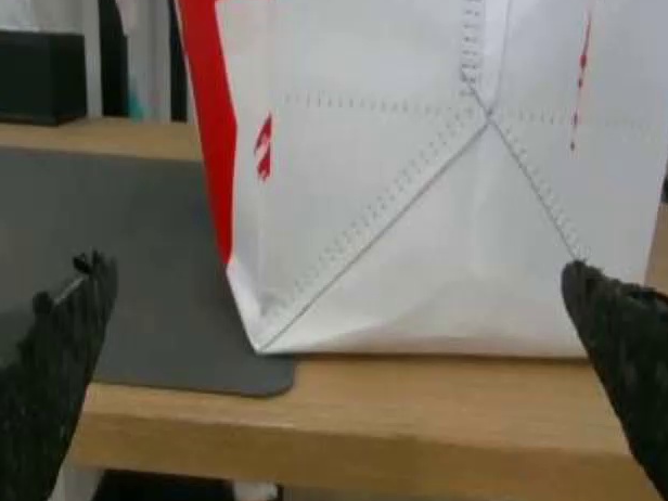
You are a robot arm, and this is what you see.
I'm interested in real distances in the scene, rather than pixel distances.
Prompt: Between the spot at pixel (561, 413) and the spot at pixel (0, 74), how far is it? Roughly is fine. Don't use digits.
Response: seventy-seven centimetres

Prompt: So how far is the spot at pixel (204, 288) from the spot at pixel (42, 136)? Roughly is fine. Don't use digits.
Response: forty-seven centimetres

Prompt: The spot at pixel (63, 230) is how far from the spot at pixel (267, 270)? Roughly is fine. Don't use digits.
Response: twenty-three centimetres

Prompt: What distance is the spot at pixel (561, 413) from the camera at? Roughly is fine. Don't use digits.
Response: twenty-four centimetres

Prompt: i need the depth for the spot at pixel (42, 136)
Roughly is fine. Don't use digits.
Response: sixty-six centimetres

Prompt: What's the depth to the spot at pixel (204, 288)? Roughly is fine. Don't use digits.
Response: thirty-two centimetres

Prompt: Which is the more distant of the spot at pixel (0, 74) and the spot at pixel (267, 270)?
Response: the spot at pixel (0, 74)

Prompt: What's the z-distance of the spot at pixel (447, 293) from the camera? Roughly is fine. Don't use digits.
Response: twenty-five centimetres

